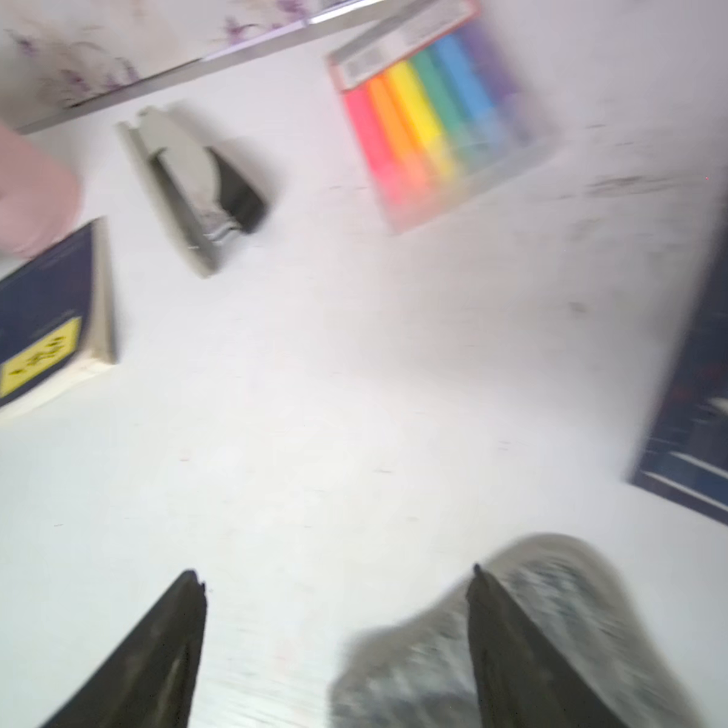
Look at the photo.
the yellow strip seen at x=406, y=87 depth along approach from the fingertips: 0.230 metres
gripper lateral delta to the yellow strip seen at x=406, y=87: right: 0.049 metres
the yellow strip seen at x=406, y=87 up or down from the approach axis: up
